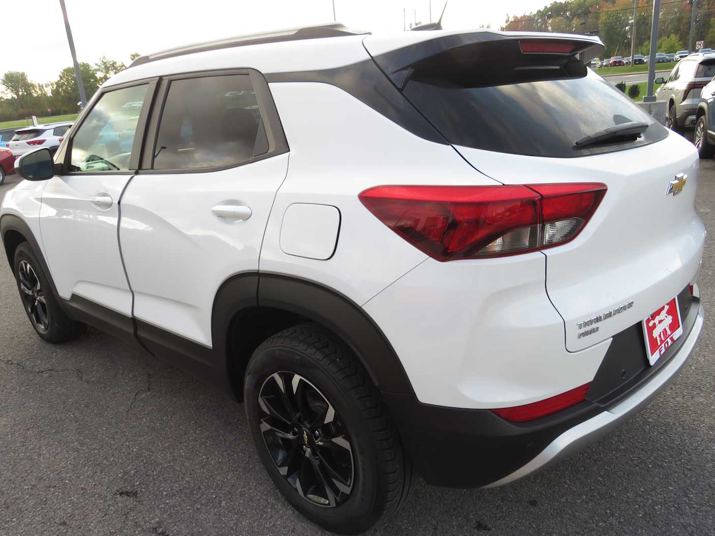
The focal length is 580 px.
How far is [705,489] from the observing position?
7.49 ft

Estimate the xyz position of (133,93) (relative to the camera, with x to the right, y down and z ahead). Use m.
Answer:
(-1.09, -0.85, 2.83)

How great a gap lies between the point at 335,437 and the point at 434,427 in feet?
1.36

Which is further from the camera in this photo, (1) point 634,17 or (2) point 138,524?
(1) point 634,17

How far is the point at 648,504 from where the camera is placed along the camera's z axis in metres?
2.23

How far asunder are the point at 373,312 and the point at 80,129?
2.38m

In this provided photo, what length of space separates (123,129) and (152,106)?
312mm

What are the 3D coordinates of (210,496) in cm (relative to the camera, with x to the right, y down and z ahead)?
(-62, 97, 245)

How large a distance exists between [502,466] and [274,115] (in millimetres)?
1397

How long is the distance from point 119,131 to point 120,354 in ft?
5.47

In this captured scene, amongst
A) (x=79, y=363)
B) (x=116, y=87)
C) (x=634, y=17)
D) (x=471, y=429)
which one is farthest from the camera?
(x=634, y=17)

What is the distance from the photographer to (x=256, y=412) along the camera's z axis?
230 cm

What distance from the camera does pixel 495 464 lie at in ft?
5.82

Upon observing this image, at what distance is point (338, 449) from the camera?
2.03 meters

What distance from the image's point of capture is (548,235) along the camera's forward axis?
5.34ft

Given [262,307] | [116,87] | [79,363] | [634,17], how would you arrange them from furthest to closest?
[634,17]
[79,363]
[116,87]
[262,307]

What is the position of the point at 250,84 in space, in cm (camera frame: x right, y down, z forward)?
(-41, -70, 222)

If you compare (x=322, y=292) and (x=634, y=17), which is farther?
(x=634, y=17)

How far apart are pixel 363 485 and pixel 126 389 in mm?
2015

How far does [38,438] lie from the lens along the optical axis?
9.67ft

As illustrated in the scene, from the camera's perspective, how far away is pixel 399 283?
167 cm

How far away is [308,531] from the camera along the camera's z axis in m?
2.23

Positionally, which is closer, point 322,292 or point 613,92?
point 322,292
